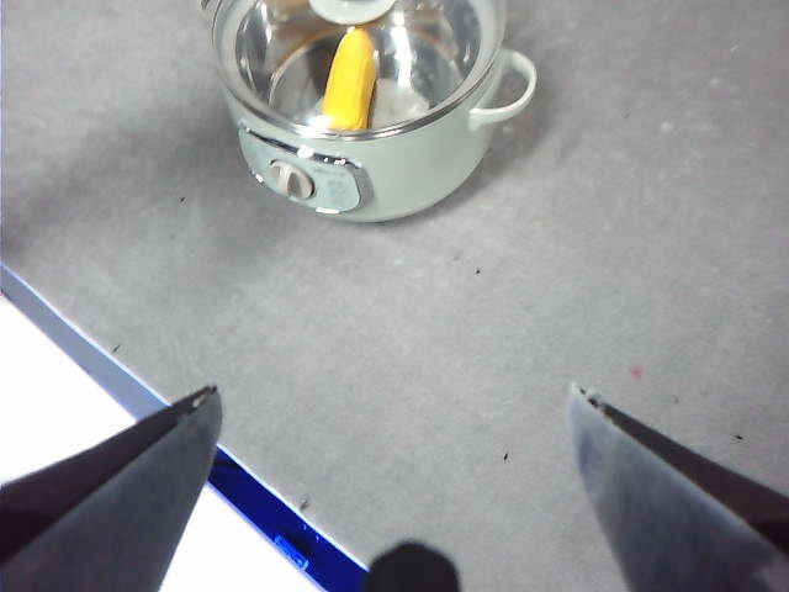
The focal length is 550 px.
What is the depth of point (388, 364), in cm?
47.8
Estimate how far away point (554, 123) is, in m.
0.576
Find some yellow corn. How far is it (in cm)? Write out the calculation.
Location: (351, 77)
Opposite edges: (329, 75), (374, 83)
Apparent span = sqrt((374 - 329)^2 + (83 - 75)^2) = 46 px
Real span: about 4.2 cm
Depth = focal length * real span / apparent span = 550 * 4.2 / 46 = 50.2 cm
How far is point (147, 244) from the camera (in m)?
0.532
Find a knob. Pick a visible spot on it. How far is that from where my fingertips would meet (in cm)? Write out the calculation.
Where the fingertips would meet: pixel (403, 401), depth: about 13.4 cm
Knob: pixel (294, 184), depth: about 45.8 cm
Forward = object depth - fingertip depth = 45.8 - 13.4 = 32.4 cm
Right of the fingertips: about -9.1 cm
Down from the fingertips: about -11.6 cm
Distance = sqrt(forward^2 + right^2 + down^2) = sqrt(32.4^2 + (-9.1)^2 + (-11.6)^2) = 35.6 cm
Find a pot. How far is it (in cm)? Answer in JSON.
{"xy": [441, 58], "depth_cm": 53.4}
